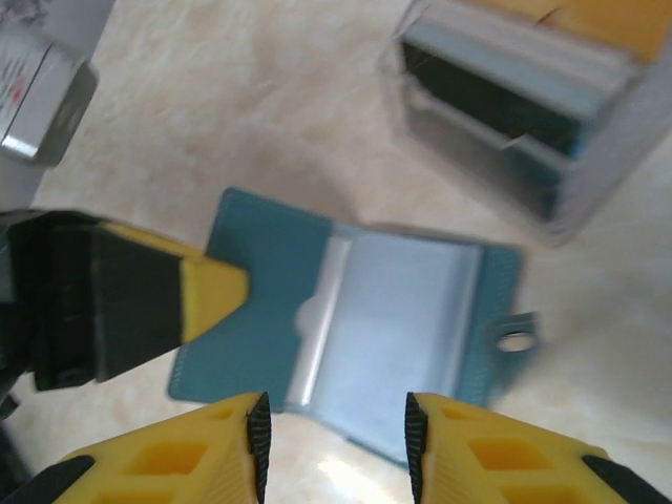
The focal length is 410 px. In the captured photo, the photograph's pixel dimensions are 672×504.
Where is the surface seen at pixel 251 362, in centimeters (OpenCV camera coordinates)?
(-4.2, 5.2, 20.2)

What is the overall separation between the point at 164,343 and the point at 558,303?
0.160m

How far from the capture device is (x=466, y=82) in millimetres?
155

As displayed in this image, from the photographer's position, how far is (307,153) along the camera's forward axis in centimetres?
26.5

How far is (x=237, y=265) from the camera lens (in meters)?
0.194

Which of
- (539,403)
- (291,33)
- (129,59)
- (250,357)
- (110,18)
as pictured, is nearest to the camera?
(539,403)

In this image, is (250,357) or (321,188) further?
(321,188)

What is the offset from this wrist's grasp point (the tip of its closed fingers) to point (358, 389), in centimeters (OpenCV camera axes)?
(1.0, 2.7, 10.0)

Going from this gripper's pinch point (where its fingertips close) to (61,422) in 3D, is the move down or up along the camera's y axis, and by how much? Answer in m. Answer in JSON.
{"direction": "down", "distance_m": 0.108}

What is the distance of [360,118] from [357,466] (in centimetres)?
19.1

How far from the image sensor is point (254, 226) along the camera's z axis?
19.5cm

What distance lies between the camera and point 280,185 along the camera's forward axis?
27.1 cm

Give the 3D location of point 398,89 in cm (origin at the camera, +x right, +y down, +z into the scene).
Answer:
(3.6, -9.6, 23.7)

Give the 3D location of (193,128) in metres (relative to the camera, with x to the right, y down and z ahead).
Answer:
(-0.119, -0.107, 0.344)

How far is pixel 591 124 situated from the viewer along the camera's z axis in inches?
4.90

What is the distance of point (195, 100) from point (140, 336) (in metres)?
0.259

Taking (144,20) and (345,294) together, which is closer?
(345,294)

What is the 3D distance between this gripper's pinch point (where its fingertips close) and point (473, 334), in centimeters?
10.3

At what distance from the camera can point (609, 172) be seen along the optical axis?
6.10 inches

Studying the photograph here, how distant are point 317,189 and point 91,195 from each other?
0.960ft

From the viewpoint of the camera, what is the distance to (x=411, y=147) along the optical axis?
223 mm

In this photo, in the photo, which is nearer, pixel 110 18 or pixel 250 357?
pixel 250 357

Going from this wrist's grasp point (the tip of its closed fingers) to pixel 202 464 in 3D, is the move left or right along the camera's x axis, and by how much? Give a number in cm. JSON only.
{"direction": "left", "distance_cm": 2.1}

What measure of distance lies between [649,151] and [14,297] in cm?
23.3

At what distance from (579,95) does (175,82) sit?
0.357 meters

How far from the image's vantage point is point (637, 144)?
15.4cm

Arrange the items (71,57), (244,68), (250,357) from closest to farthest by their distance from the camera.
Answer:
(71,57)
(250,357)
(244,68)
